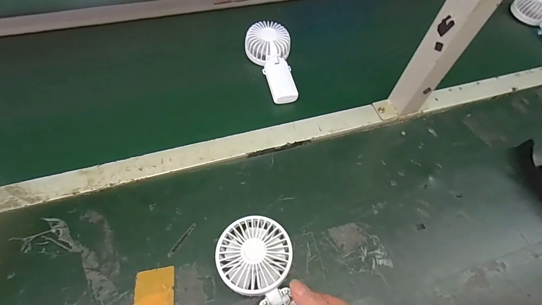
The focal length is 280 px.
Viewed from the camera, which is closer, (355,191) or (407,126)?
(355,191)

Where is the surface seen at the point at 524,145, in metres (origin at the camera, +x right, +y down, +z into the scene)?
(0.412, -0.012, 0.460)

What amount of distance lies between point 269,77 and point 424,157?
298mm

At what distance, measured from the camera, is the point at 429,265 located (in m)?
0.37

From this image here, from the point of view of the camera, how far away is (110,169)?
0.41 meters

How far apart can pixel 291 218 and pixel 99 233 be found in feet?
0.84

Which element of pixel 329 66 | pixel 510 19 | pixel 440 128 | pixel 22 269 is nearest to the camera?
pixel 22 269

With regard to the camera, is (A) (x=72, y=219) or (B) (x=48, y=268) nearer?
(B) (x=48, y=268)

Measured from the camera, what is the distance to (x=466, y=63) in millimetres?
828

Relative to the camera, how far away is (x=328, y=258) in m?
0.37

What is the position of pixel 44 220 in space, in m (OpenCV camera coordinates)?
(-0.300, 0.090, 0.374)

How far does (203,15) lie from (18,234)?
0.54 m

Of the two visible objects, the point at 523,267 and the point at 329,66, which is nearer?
the point at 523,267

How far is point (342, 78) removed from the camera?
0.60 meters

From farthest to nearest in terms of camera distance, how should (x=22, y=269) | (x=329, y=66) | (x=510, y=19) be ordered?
(x=510, y=19), (x=329, y=66), (x=22, y=269)

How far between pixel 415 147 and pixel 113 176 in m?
0.48

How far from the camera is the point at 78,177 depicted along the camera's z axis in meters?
0.40

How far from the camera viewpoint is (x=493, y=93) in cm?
53.9

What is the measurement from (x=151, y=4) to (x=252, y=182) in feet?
1.59

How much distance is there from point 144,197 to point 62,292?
0.458 feet

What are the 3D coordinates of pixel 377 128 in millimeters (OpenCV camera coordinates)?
(186, -41, 492)

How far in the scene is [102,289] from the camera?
338mm

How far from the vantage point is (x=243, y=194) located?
0.42 m
